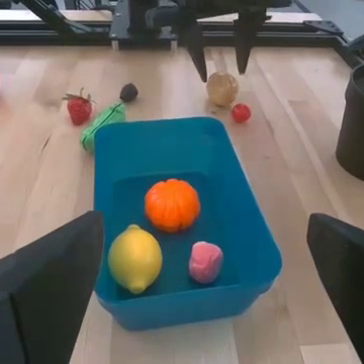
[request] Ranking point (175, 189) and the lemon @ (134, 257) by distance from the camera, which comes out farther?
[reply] point (175, 189)
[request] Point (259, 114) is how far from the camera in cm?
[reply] 47.1 cm
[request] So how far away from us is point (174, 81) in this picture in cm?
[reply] 53.0 cm
